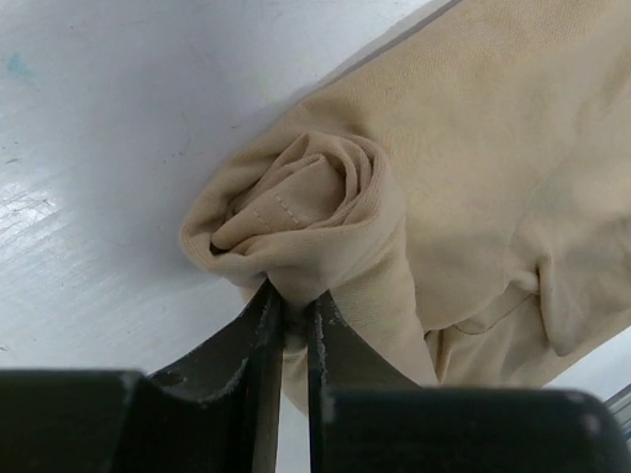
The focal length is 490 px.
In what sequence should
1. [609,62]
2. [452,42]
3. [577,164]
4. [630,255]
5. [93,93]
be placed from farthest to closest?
1. [630,255]
2. [577,164]
3. [609,62]
4. [452,42]
5. [93,93]

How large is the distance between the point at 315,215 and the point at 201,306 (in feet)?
0.17

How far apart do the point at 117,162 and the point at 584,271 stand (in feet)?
0.69

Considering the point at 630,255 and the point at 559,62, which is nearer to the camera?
the point at 559,62

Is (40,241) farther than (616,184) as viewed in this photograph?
No

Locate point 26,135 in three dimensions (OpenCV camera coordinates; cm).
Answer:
(-6.9, -2.4, 11.5)

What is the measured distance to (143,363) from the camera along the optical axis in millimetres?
163

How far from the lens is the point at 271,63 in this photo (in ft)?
0.43

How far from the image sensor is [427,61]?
0.463ft

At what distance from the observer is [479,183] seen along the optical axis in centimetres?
17.0

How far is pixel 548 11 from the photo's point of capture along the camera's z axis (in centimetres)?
14.6

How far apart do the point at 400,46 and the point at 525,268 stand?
113mm

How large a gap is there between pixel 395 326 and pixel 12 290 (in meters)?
0.12

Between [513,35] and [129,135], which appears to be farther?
[513,35]

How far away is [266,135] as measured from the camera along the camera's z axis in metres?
0.14

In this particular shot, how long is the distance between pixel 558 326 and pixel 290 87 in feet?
0.59

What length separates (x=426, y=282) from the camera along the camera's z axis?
181 mm

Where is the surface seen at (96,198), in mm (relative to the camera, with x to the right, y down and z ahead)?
(-58, -10, 129)

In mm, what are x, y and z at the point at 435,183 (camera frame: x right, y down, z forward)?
(40, -18, 163)

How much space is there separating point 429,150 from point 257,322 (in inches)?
3.33

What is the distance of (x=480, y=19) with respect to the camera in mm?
141

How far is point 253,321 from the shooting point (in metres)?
0.11

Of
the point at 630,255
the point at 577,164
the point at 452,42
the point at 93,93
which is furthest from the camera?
the point at 630,255
